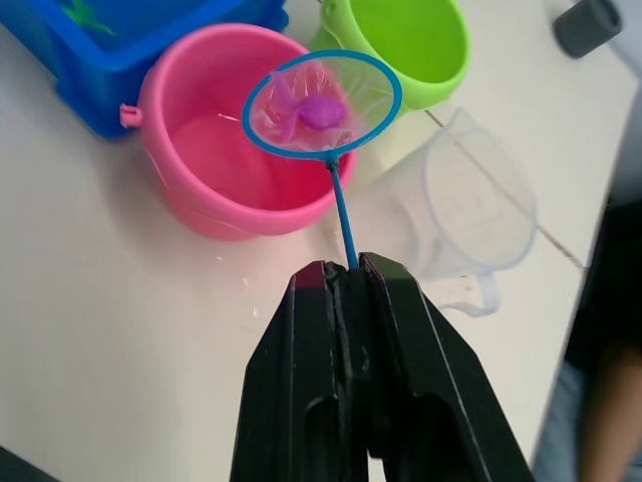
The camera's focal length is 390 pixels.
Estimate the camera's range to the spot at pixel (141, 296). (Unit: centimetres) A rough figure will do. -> 24 centimetres.
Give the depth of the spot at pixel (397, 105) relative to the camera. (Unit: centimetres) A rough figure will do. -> That's 19 centimetres.
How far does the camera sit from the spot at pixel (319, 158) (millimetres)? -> The spot at pixel (319, 158) sits about 183 millimetres away.
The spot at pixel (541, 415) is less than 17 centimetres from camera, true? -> No
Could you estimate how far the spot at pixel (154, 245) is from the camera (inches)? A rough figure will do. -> 10 inches.
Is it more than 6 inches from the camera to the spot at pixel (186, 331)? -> Yes
